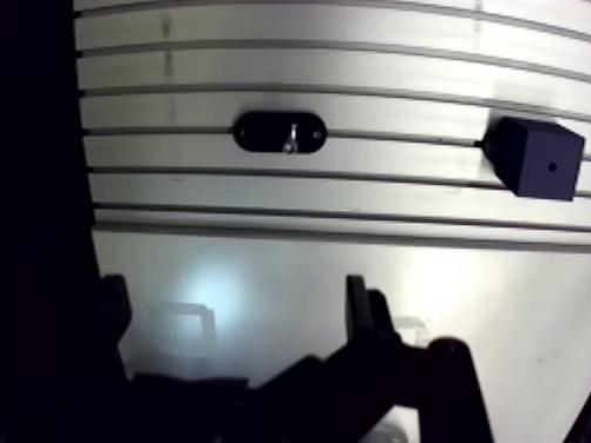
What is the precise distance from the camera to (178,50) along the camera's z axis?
0.476m

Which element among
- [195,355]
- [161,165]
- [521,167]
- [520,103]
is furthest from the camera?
[195,355]

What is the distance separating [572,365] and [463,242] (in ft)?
1.047

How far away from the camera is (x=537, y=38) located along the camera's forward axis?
431mm

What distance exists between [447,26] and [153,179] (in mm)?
389

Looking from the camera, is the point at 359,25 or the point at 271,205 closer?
the point at 359,25

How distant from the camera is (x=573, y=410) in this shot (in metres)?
0.645

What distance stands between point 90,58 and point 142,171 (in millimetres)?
159

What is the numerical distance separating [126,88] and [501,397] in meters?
0.709

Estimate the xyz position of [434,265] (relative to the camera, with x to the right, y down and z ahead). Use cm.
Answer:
(17.5, 5.5, 54.9)

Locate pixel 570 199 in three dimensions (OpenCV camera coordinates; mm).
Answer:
(305, -26, 436)

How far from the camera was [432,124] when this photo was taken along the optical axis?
1.598ft

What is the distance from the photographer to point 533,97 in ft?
1.511

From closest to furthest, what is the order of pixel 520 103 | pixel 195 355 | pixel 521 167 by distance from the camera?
pixel 521 167 < pixel 520 103 < pixel 195 355

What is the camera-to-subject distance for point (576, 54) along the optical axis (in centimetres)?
43.2

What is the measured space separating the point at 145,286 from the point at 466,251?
0.427m

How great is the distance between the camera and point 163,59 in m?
0.479

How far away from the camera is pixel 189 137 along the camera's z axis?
0.516 m

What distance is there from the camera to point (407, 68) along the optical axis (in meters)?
0.464

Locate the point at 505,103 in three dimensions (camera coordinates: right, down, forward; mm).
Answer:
(243, -140, 473)

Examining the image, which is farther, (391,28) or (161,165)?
(161,165)

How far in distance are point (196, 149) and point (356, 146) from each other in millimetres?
187

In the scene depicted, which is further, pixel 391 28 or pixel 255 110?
pixel 255 110
